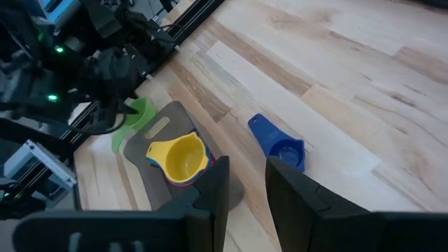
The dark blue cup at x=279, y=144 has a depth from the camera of 338 mm.
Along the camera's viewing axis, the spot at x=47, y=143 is 583 mm out.
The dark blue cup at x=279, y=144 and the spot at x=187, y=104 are 242 mm apart.
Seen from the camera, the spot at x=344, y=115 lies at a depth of 329 mm.
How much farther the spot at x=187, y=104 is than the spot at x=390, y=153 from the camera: 215 mm.
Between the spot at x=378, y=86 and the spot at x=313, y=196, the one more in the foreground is the spot at x=313, y=196.
